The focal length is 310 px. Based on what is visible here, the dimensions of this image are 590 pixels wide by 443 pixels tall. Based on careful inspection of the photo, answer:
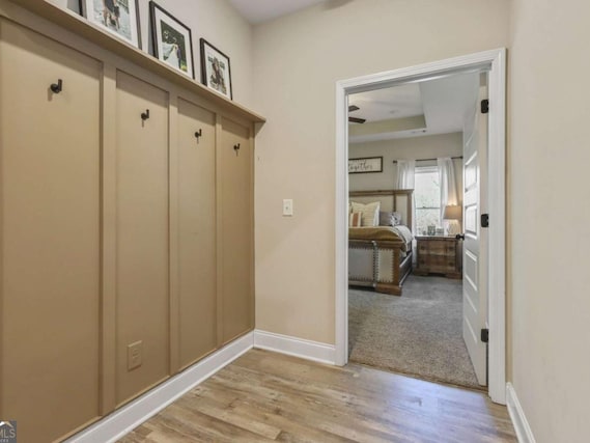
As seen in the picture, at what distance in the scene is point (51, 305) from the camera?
3.82ft

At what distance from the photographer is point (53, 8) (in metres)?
1.07

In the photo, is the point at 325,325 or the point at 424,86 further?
the point at 424,86

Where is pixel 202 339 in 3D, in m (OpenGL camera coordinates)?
(-0.59, -0.76, -1.94)

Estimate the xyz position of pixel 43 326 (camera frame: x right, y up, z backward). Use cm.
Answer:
(-97, -40, -114)

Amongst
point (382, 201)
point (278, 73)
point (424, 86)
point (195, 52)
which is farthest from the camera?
point (382, 201)

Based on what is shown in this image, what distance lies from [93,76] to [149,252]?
2.80 ft

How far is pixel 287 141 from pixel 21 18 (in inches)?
61.8

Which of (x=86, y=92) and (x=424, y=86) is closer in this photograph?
(x=86, y=92)

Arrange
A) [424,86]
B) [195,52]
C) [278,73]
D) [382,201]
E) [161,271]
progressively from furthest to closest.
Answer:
[382,201] → [424,86] → [278,73] → [195,52] → [161,271]

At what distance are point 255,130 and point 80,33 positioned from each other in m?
1.34

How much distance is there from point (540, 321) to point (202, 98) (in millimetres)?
2023

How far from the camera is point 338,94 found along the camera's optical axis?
213 centimetres

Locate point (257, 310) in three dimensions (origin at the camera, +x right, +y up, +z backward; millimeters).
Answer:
(-305, -719, -2459)

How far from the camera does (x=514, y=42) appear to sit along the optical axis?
1624mm

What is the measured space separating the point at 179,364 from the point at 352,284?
2939 millimetres

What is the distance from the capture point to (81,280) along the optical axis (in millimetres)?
1270

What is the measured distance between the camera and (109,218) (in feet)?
4.46

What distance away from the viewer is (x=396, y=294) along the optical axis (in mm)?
4014

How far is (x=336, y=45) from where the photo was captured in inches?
85.3

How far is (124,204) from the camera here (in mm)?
1448

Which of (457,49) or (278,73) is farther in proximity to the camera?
(278,73)

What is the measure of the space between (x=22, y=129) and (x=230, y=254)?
1.38m
